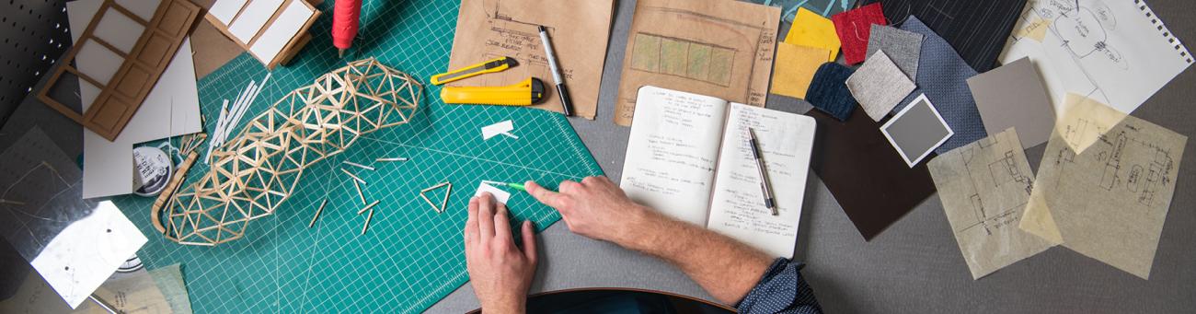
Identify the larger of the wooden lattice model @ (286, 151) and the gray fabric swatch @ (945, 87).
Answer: the wooden lattice model
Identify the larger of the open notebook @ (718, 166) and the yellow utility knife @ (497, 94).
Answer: the open notebook
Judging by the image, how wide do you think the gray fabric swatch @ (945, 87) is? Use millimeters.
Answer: approximately 128 millimetres
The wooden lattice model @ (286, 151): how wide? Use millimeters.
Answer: approximately 101 millimetres
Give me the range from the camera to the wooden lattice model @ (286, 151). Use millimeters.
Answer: approximately 1032 millimetres
